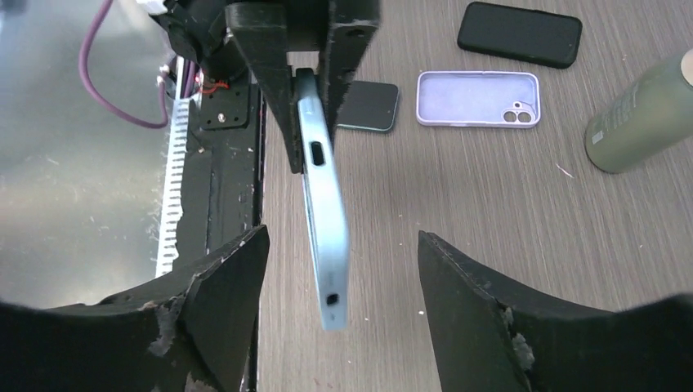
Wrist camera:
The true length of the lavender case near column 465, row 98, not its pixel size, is 15 cm.
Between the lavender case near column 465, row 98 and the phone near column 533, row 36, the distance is 12 cm.
